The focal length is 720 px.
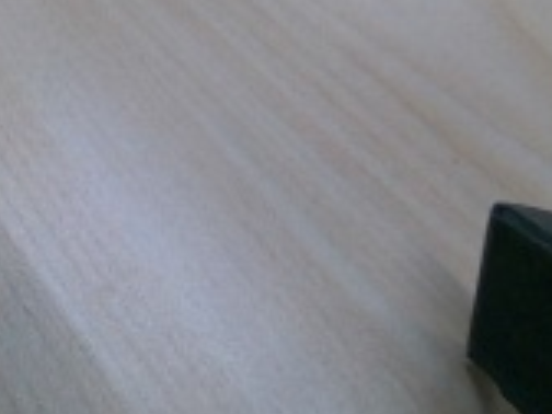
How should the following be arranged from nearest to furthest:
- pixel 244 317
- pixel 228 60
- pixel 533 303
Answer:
pixel 533 303 < pixel 244 317 < pixel 228 60

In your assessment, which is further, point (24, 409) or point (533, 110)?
point (533, 110)

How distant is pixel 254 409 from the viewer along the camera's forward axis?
103 mm

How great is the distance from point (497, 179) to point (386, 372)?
4.0 cm

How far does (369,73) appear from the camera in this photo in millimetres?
135

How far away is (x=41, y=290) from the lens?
106 mm

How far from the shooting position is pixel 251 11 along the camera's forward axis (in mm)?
138

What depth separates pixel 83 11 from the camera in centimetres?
13.3

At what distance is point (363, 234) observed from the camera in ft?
0.390

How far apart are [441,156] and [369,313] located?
0.032m

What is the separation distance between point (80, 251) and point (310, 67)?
55mm

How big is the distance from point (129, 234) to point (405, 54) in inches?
2.45

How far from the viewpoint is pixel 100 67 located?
127 millimetres

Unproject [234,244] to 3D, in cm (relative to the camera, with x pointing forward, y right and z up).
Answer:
(11.5, -0.7, -0.6)

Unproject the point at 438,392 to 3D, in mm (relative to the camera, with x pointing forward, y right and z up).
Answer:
(109, 23, -27)

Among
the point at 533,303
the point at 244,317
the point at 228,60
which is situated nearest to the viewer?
the point at 533,303

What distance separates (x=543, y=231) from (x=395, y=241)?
35 mm

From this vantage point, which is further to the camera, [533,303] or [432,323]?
[432,323]

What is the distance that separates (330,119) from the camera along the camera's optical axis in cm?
12.9

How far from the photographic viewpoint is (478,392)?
0.110 metres

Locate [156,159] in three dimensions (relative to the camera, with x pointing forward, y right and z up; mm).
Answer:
(120, -20, 8)

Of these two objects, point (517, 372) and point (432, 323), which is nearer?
point (517, 372)

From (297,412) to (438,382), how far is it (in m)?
0.021
